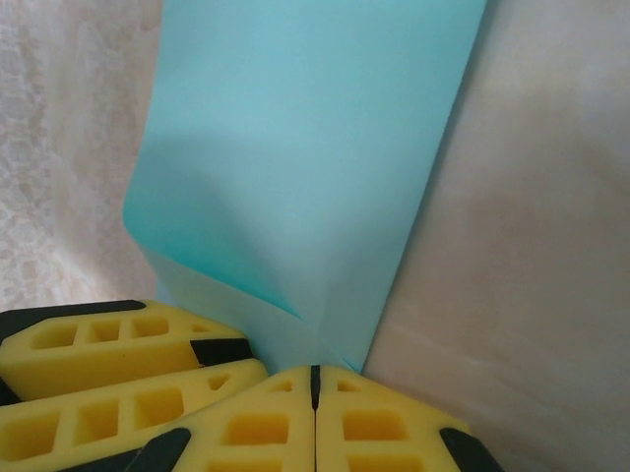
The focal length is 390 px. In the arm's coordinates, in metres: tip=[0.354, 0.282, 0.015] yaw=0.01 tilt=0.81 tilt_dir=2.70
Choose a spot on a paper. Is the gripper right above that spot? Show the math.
Paper: pixel (298, 112)
Where the gripper would land: (328, 380)
Offset right in the picture ≈ -0.008 m
Offset up in the picture ≈ 0.065 m
Picture right, in the arm's axes = (cos(yaw), sin(yaw)) = (cos(0.01), sin(0.01)) = (1.000, 0.010)
Picture up, in the arm's axes = (-sin(yaw), cos(yaw)) = (-0.010, 1.000)
Move = offset right * picture right + offset up * picture up = -0.008 * (1.000, 0.010) + 0.065 * (-0.010, 1.000) = (-0.009, 0.065) m
Goal = tip + move = (0.354, 0.282) + (-0.009, 0.065) = (0.345, 0.347) m
Distance to move = sqrt((-0.009)^2 + 0.065^2) = 0.066 m
Lined up (within 0.02 m)? 0.066 >= 0.02, so no
